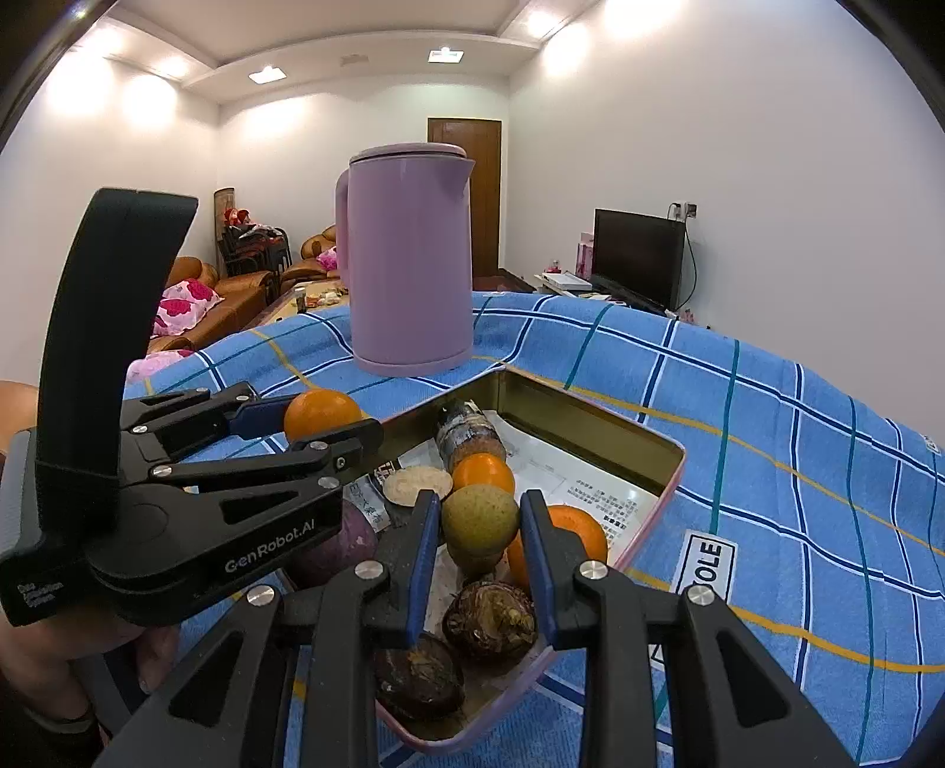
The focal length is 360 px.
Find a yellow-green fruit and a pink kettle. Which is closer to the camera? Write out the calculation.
Yellow-green fruit: pixel (480, 516), depth ≈ 11.1 cm
Pink kettle: pixel (401, 198), depth ≈ 27.8 cm
Comparison: 11.1 < 27.8
Answer: yellow-green fruit
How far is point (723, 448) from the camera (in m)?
0.247
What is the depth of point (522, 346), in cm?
39.8
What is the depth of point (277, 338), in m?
0.377
